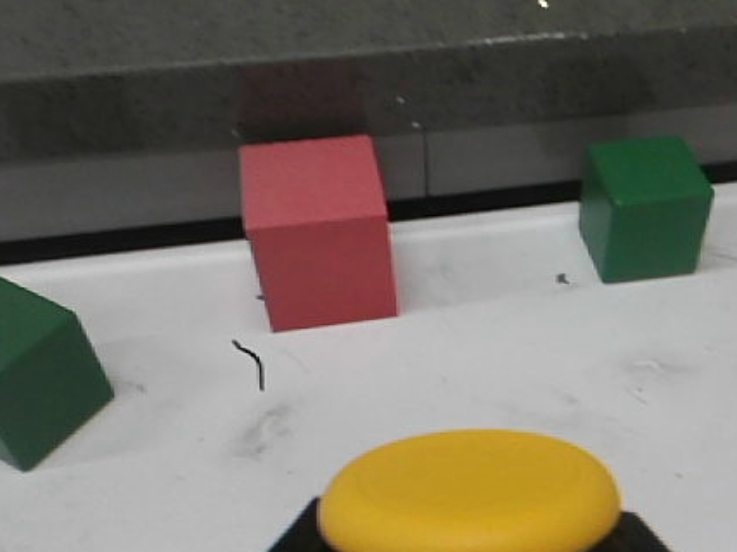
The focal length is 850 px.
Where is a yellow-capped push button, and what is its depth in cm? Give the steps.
Location: (467, 502)
Opposite edges: (318, 508), (617, 499)
Span in the image = sqrt((617 - 318)**2 + (508 - 499)**2) = 299 px
Real span ~ 3.8 cm
Depth = focal length * real span / span in the image = 850 * 3.8 / 299 = 10.8 cm
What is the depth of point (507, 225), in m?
0.45
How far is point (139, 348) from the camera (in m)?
0.38
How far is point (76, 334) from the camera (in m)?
0.33
